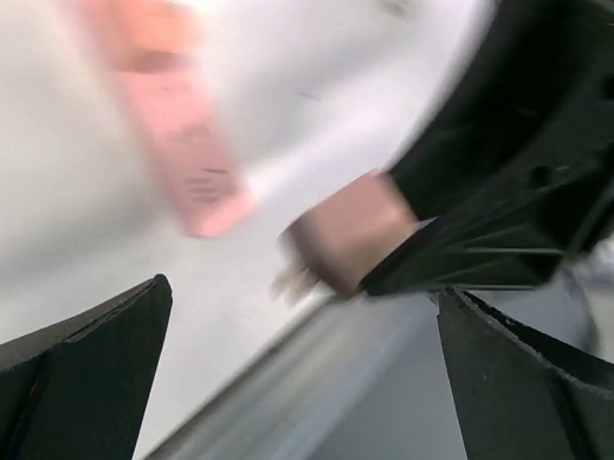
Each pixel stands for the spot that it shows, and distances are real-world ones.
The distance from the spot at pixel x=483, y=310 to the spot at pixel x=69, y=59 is 26cm.
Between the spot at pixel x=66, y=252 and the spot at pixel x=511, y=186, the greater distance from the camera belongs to the spot at pixel x=66, y=252.
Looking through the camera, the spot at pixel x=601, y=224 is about 17cm away.
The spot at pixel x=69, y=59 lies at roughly 27cm from the camera.
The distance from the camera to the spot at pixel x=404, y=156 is 19cm.
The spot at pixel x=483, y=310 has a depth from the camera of 12cm.
